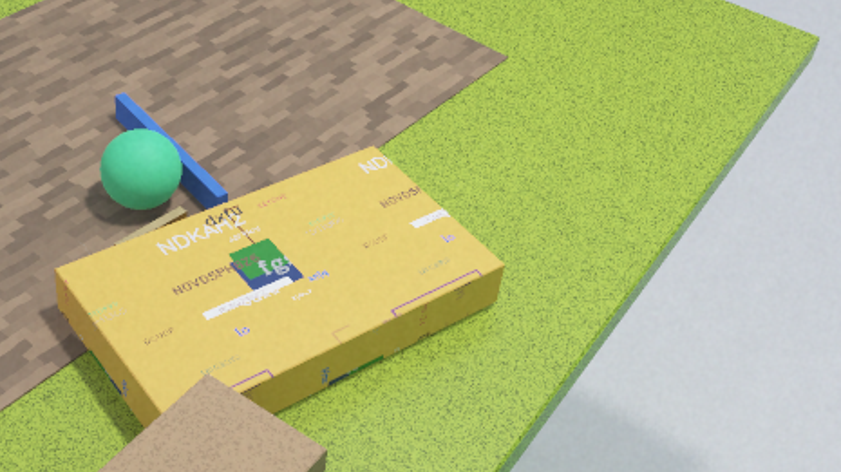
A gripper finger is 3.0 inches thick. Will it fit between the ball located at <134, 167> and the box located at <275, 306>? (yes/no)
no

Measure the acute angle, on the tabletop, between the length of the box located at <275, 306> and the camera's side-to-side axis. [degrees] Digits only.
39

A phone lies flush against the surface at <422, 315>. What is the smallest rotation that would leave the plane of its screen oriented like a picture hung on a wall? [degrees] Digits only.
1

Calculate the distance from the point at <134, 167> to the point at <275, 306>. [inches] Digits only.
5.7

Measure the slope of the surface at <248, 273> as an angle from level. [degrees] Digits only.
0

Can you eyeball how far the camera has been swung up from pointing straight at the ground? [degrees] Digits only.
48

